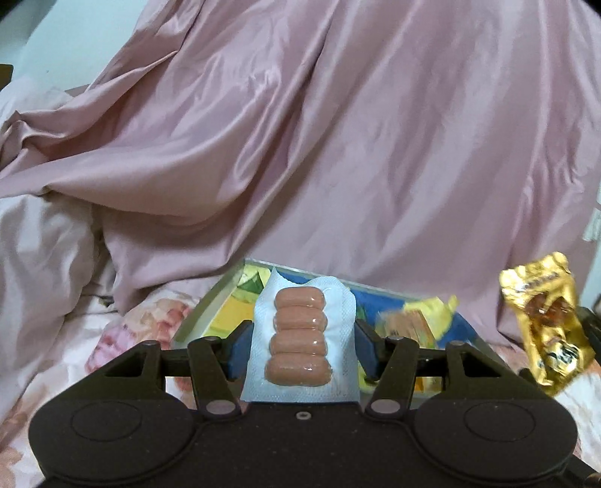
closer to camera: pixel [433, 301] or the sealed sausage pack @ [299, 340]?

The sealed sausage pack @ [299, 340].

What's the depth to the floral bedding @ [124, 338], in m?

0.228 meters.

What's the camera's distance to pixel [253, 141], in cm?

33.5 centimeters.

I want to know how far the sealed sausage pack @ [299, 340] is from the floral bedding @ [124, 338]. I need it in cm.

20.1 centimeters.

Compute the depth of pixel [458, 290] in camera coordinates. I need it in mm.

528 millimeters.

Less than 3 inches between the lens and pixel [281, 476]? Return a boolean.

True

